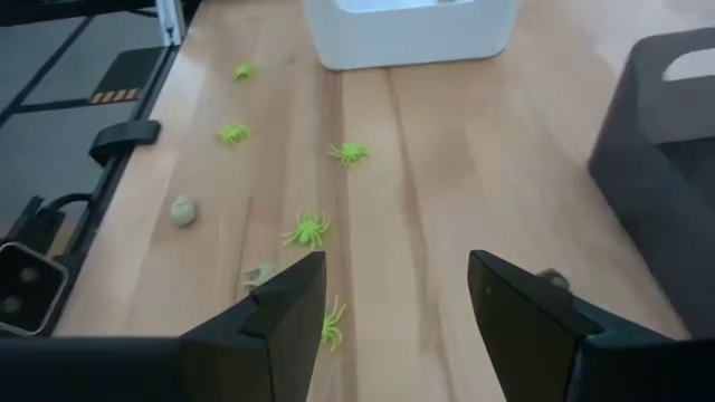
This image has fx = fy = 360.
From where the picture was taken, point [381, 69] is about 345mm away.
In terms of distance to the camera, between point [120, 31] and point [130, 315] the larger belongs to point [120, 31].
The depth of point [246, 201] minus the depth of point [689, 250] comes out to 93mm.
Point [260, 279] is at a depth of 212mm.
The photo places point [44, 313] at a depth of 212mm.
